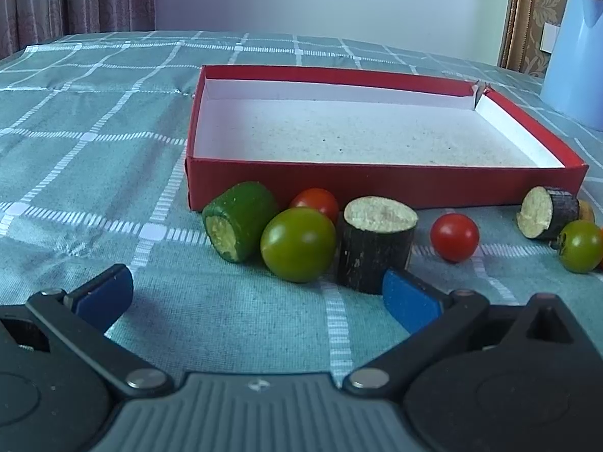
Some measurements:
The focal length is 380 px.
[request] What width must the gripper clear to close on the green tomato at [298, 242] in cm?
[reply] Edge to edge, the green tomato at [298, 242] spans 3.2 cm.
[request] Please identify which of the green tomato at [298, 242] and the box is nearest the camera.
[reply] In the comparison between the green tomato at [298, 242] and the box, the closer to the camera is the green tomato.
